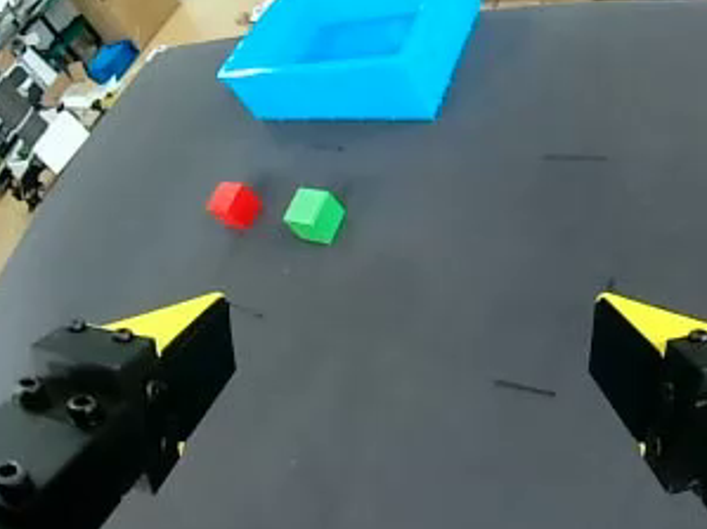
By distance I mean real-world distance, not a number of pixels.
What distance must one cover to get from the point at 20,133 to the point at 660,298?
143.33 inches

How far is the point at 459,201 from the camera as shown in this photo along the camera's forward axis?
343mm

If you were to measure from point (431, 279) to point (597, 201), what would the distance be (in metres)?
0.118

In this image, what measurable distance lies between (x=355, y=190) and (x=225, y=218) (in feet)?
0.398

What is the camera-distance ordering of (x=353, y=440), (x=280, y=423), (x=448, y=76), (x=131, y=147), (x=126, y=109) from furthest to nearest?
(x=126, y=109) → (x=131, y=147) → (x=448, y=76) → (x=280, y=423) → (x=353, y=440)

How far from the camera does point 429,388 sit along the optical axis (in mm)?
292

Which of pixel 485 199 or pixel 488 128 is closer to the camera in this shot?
pixel 485 199

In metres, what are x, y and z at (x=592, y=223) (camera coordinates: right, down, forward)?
(0.146, -0.021, 0.284)

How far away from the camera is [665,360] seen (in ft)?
0.242

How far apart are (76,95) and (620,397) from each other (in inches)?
150.98

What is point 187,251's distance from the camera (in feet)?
1.523

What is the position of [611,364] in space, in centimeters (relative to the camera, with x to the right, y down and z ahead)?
(5.4, 2.5, 9.8)

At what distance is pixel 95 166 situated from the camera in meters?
0.669

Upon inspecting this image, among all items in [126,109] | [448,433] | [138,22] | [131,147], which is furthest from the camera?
[138,22]

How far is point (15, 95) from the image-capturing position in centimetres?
282.9

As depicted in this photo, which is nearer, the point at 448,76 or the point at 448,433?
the point at 448,433

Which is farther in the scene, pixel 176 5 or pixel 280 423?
pixel 176 5

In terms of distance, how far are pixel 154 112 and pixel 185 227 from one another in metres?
0.271

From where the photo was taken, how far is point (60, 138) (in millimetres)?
2842

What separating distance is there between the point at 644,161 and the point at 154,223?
468 millimetres

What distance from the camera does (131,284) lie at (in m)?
0.485

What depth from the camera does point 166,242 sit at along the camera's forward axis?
488mm

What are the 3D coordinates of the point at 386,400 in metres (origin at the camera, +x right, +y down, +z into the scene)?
(0.018, 0.085, 0.302)
